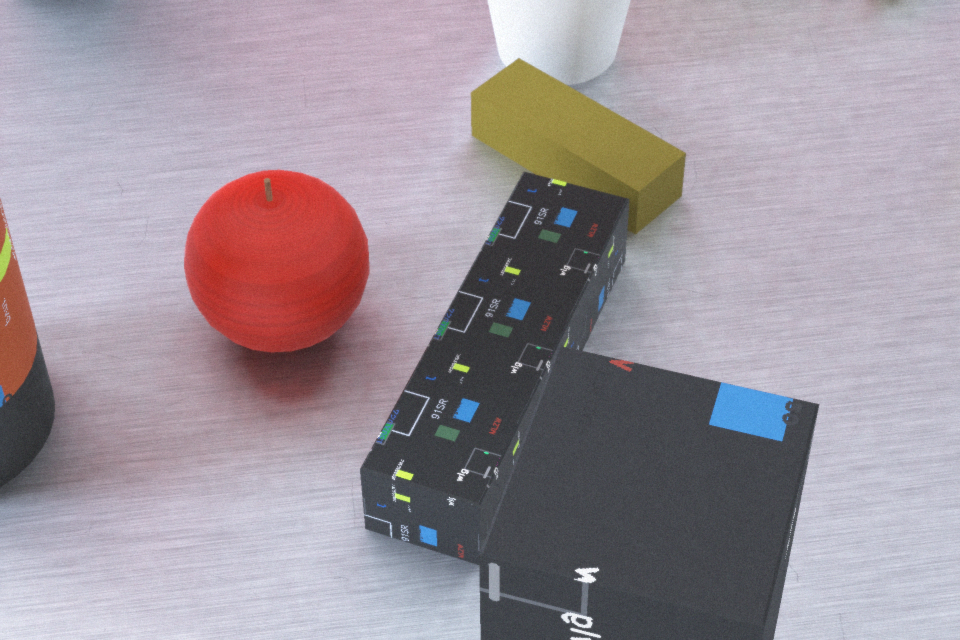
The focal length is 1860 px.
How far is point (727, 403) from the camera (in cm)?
47.2
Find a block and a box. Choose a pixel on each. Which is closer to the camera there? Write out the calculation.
Block: at (576, 140), depth ~ 81.7 cm
Box: at (492, 365), depth ~ 71.2 cm
Comparison: 71.2 < 81.7
Closer to the camera: box
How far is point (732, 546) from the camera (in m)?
0.442
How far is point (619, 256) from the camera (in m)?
0.787
